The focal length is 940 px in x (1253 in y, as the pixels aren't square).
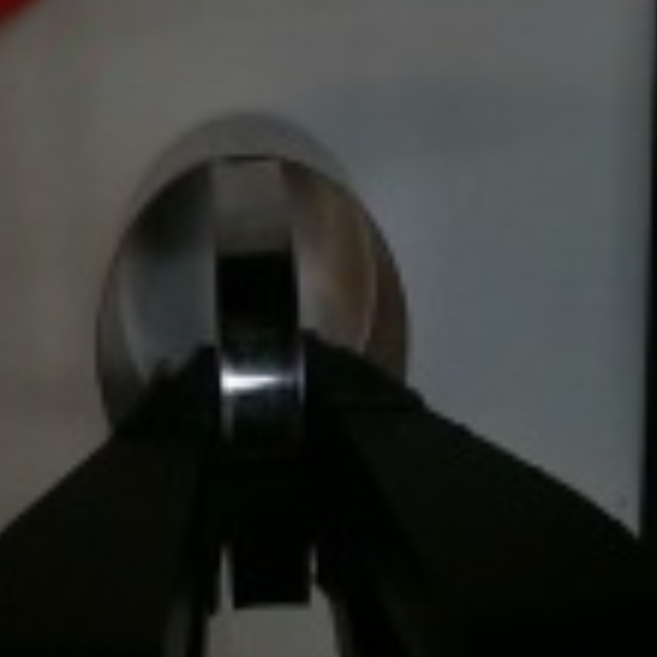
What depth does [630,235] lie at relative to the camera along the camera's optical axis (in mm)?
210

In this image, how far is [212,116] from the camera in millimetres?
192

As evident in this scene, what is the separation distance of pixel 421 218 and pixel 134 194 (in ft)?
0.200

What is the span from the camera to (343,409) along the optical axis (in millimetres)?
116

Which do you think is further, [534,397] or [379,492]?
[534,397]

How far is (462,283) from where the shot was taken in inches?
8.18

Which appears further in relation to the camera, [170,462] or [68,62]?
[68,62]

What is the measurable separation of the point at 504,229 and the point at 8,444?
0.114 metres

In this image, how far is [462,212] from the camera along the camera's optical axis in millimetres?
204

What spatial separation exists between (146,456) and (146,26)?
10.2 cm

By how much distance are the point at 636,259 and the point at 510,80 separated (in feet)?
0.136

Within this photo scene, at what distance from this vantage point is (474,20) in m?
0.195

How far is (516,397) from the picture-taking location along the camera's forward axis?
0.216m

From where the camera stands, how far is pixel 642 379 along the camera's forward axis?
0.717 ft

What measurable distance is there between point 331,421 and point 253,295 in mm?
15

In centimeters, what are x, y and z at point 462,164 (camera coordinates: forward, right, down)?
(20.1, 2.8, -2.6)

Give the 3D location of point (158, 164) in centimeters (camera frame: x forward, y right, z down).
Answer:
(19.2, -3.6, -2.6)

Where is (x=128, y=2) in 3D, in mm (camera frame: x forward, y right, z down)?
(184, -41, -49)

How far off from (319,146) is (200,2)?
0.109ft

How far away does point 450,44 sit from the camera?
19.5 cm

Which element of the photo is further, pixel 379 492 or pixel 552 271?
pixel 552 271
